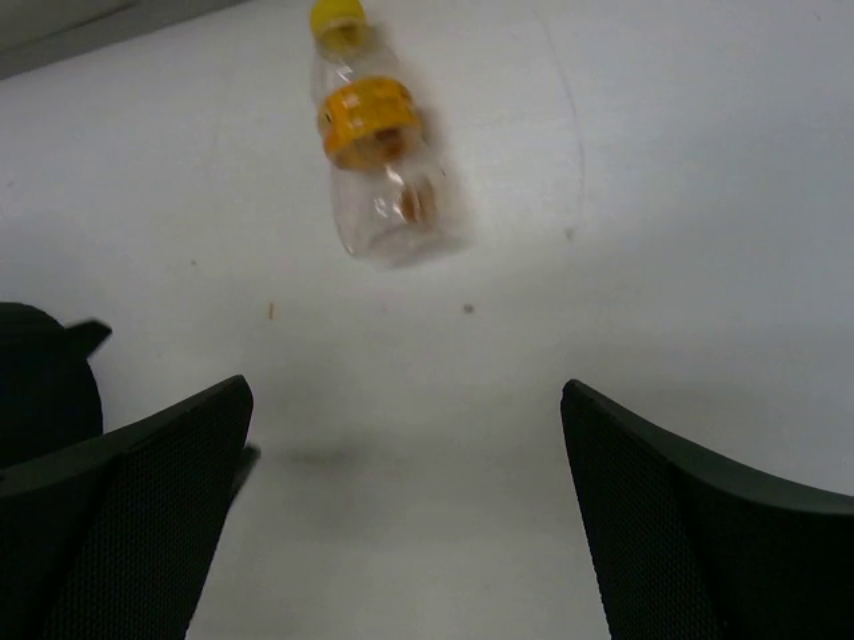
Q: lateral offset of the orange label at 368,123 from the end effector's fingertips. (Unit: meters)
0.026 meters left
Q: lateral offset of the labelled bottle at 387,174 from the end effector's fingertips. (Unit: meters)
0.020 meters left
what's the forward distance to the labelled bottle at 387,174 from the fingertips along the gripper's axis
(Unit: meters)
0.199 meters
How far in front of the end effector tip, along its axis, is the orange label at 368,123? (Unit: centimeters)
17.6 centimeters
